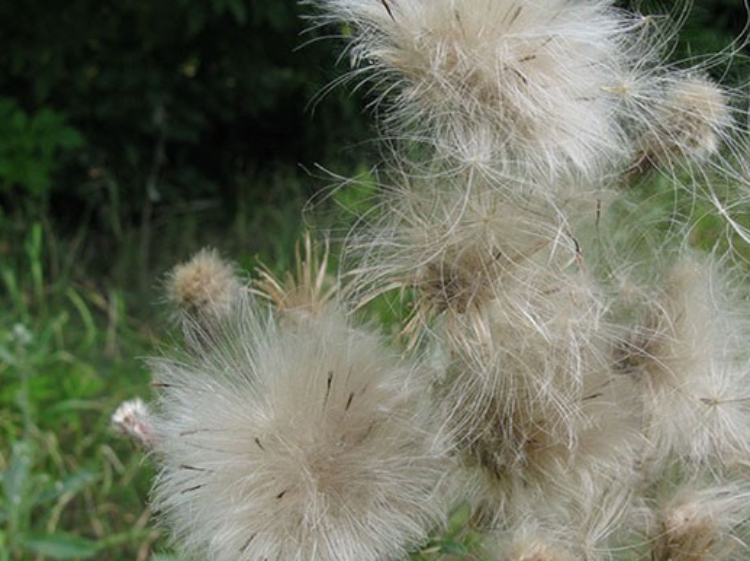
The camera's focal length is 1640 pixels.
[request] Quick check: width of the seed head at x=205, y=287?
(A) 4.5 cm
(B) 8.4 cm
(C) 1.3 cm
(D) 2.4 cm
[reply] (C)
[request] What is the Euclidean distance between the fluffy white seed head at x=457, y=245 and the seed head at x=205, y=287?
(A) 5.3 cm
(B) 1.3 cm
(C) 2.6 cm
(D) 0.7 cm
[reply] (A)
